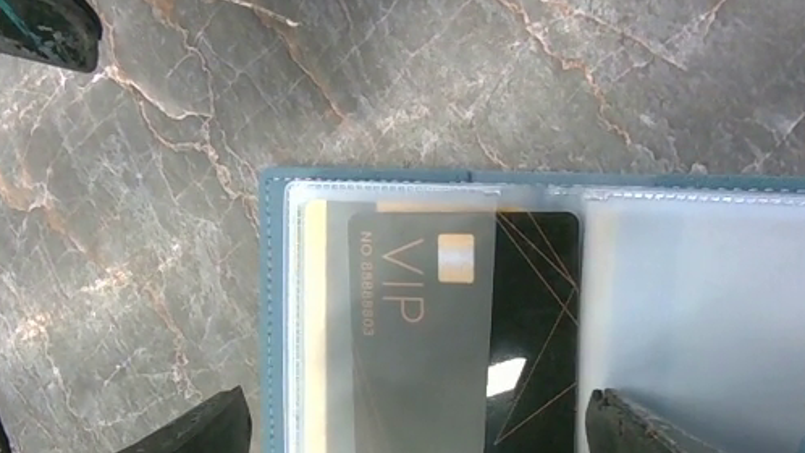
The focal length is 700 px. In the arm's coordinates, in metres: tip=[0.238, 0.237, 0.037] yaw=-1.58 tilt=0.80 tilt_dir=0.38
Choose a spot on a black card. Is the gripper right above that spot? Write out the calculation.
Black card: at (464, 279)
Spot straight below the gripper: (443, 386)
Gap right in the picture ≈ 0.006 m
Gap up in the picture ≈ 0.026 m
Picture right, in the arm's axes = (cos(yaw), sin(yaw)) = (cos(-1.58), sin(-1.58)) = (-0.009, -1.000)
Picture up, in the arm's axes = (-sin(yaw), cos(yaw)) = (1.000, -0.009)
Move = gap right · picture right + gap up · picture up = 0.006 · (-0.009, -1.000) + 0.026 · (1.000, -0.009) = (0.026, -0.006) m
Target = tip + move = (0.238, 0.237) + (0.026, -0.006) = (0.264, 0.231) m
Length of the move = √(0.026² + (-0.006)²) = 0.027 m
Lined up (within 0.02 m)? 0.027 ≥ 0.02, so no
